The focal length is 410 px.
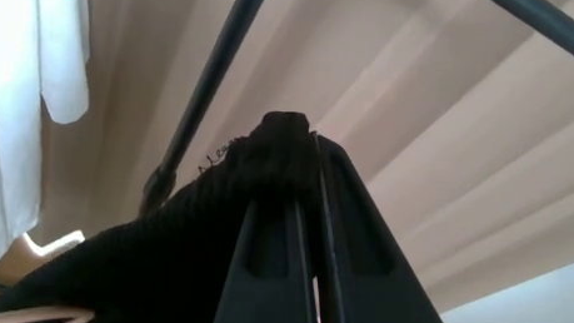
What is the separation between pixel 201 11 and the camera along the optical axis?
0.55 m

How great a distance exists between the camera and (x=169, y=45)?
592 mm

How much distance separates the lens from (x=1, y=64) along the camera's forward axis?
1.511 feet

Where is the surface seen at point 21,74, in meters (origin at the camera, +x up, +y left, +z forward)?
(0.107, 0.327, 0.482)

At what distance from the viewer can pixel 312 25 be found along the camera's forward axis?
55.5 cm

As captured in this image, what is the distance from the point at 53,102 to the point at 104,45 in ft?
0.39

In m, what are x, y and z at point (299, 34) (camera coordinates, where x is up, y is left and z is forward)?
(0.178, -0.017, 0.570)

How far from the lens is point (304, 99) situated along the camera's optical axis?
0.65 meters

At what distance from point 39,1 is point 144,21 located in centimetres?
14.2

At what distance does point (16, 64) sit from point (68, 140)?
0.36 m

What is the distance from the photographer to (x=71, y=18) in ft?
1.52

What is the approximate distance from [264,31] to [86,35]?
0.23 meters

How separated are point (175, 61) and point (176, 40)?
0.04m

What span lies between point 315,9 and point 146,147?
453 millimetres

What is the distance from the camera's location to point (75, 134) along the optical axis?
77.9cm

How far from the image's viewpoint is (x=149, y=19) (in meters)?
0.55

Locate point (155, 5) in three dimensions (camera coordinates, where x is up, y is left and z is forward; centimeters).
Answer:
(20.8, 17.5, 53.3)

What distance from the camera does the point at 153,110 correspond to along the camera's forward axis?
2.350 ft
